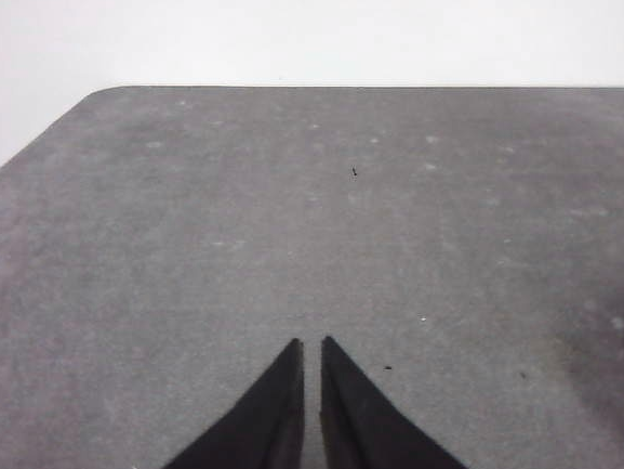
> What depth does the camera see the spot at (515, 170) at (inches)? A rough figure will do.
About 19 inches.
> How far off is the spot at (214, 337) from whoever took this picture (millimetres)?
Around 293 millimetres.
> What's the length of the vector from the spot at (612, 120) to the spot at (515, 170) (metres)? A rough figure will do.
Around 0.22 metres, point to point.
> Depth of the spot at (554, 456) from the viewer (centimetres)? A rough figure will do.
That's 23 centimetres.
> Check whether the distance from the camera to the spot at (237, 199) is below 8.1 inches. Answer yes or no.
No
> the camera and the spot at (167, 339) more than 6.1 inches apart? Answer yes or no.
Yes
